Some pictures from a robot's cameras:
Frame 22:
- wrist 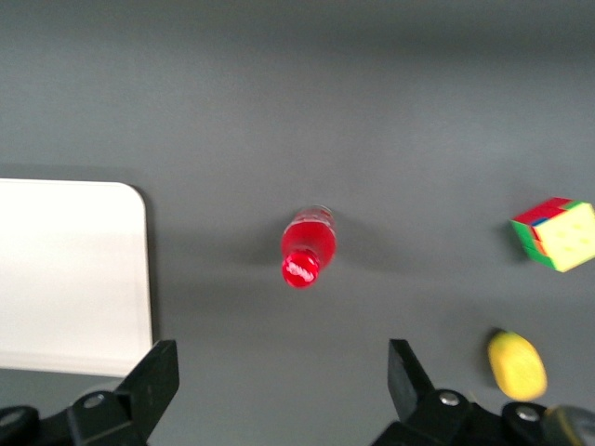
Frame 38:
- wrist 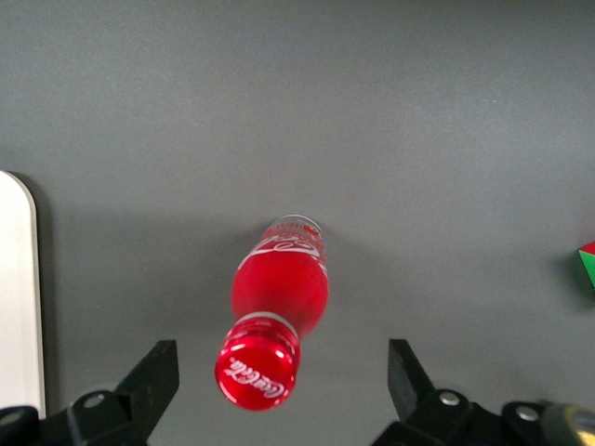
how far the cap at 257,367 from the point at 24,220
~11 in
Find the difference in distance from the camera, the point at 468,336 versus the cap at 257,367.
The point at 468,336 is 7 in farther back.
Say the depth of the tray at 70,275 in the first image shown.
It's 19 in away.
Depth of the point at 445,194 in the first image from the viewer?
About 17 in.
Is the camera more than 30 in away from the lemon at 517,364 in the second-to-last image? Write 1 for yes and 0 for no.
0
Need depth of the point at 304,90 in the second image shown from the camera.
Roughly 11 in from the viewpoint.
